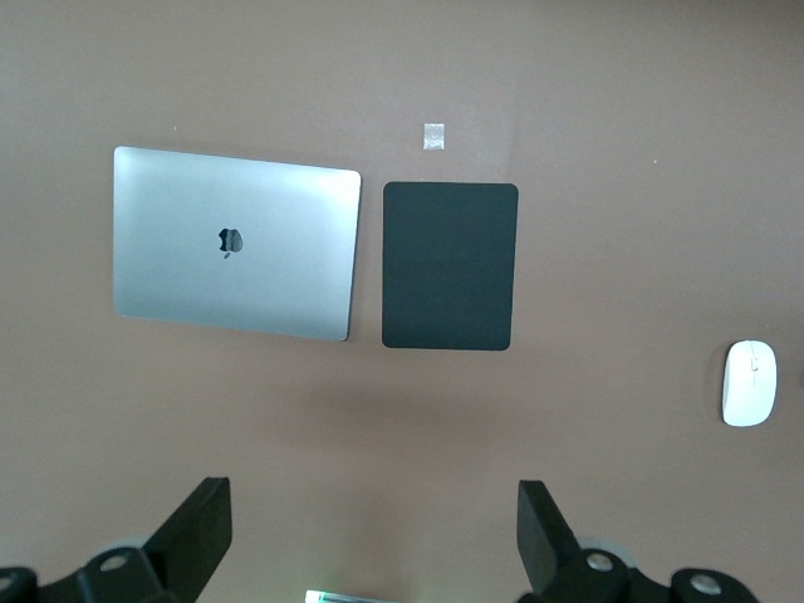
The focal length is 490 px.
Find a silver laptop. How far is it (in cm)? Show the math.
Location: (235, 244)
Endpoints: (115, 231), (354, 256)
Size in the image = sqrt((354 - 115)**2 + (256 - 231)**2) = 240 px
True size ~ 30.2 cm
Depth = focal length * true size / size in the image = 490 * 30.2 / 240 = 61.7 cm
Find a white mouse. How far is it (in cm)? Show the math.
Location: (749, 382)
Endpoints: (724, 383), (775, 383)
Size in the image = 775 - 724 = 51 px
True size ~ 6.2 cm
Depth = focal length * true size / size in the image = 490 * 6.2 / 51 = 59.6 cm
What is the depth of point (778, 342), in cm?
60.8
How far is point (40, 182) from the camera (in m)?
0.61
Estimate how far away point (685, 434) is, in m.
0.63
